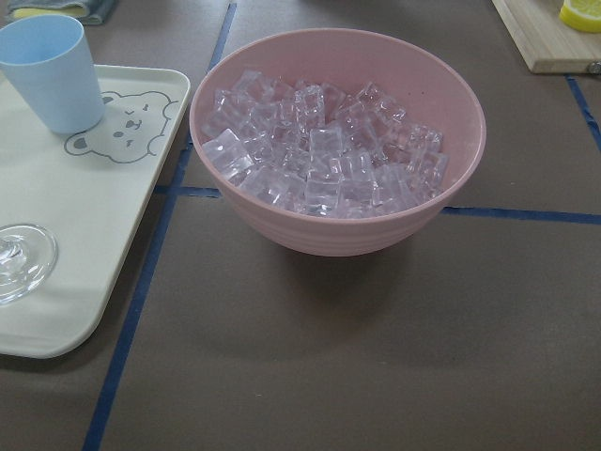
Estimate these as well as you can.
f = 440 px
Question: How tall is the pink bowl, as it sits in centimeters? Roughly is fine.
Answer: 9 centimetres

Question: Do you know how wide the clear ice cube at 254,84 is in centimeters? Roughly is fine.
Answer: 2 centimetres

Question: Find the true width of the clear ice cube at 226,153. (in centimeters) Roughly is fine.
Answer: 2 centimetres

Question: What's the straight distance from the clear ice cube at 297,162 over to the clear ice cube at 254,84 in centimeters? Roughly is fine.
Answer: 8 centimetres

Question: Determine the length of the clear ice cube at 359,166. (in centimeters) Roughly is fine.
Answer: 3 centimetres

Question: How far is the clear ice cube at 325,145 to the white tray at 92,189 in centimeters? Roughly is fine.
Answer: 21 centimetres

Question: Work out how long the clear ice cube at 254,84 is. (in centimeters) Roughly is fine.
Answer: 3 centimetres

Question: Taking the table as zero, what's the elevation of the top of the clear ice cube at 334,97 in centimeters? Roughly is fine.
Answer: 6 centimetres

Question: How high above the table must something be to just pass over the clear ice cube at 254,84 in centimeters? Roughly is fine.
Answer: 8 centimetres

